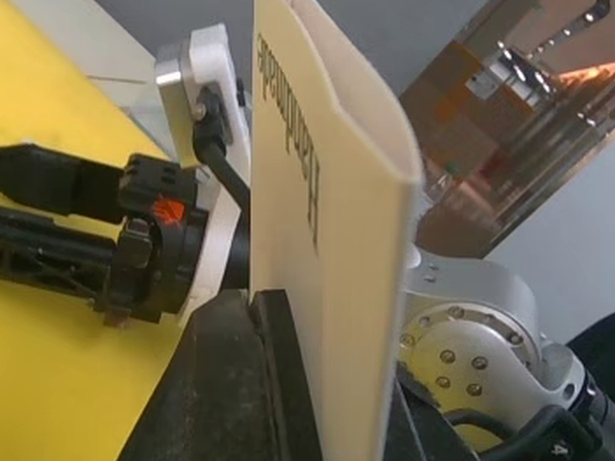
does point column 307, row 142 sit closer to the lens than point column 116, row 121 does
Yes.
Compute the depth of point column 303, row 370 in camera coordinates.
0.068 m.
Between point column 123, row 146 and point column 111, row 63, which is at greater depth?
Point column 111, row 63.
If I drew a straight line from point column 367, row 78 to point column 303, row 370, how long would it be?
0.028 m.
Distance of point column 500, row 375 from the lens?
0.273 m.
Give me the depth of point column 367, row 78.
0.065 m.
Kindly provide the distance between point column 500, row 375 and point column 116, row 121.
0.291 m.
